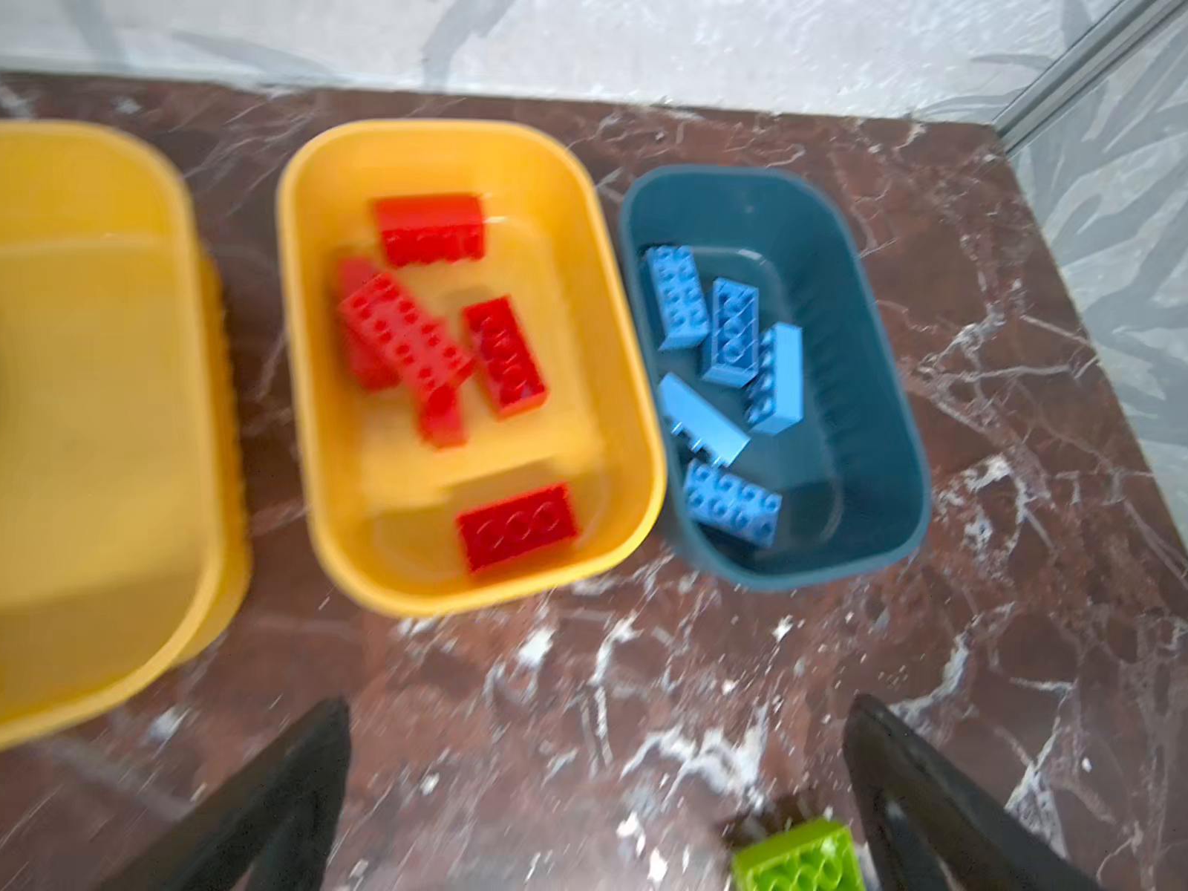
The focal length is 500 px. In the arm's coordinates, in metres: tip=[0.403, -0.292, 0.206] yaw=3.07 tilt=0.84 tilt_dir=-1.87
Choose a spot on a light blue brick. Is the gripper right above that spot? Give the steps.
Light blue brick: at (774, 394)
Where the gripper would land: (502, 668)
Offset right in the picture ~ 0.163 m
Offset up in the picture ~ 0.153 m
Picture right, in the arm's axes = (cos(yaw), sin(yaw)) = (cos(3.07), sin(3.07)) = (-0.997, 0.072)
Picture up, in the arm's axes = (-sin(yaw), cos(yaw)) = (-0.072, -0.997)
Move = offset right * picture right + offset up * picture up = 0.163 * (-0.997, 0.072) + 0.153 * (-0.072, -0.997) = (-0.174, -0.141) m
Target = tip + move = (0.403, -0.292) + (-0.174, -0.141) = (0.229, -0.433) m
Length of the move = sqrt((-0.174)**2 + (-0.141)**2) = 0.224 m
Lined up (within 0.02 m)? 0.224 >= 0.02, so no
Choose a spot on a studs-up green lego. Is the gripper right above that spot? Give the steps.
Studs-up green lego: at (804, 858)
Where the gripper would land: (502, 668)
Offset right in the picture ~ 0.164 m
Offset up in the picture ~ -0.092 m
Picture right, in the arm's axes = (cos(yaw), sin(yaw)) = (cos(3.07), sin(3.07)) = (-0.997, 0.072)
Picture up, in the arm's axes = (-sin(yaw), cos(yaw)) = (-0.072, -0.997)
Move = offset right * picture right + offset up * picture up = 0.164 * (-0.997, 0.072) + (-0.092) * (-0.072, -0.997) = (-0.157, 0.104) m
Target = tip + move = (0.403, -0.292) + (-0.157, 0.104) = (0.246, -0.188) m
Length of the move = sqrt((-0.157)**2 + 0.104**2) = 0.188 m
Lined up (within 0.02 m)? 0.188 >= 0.02, so no
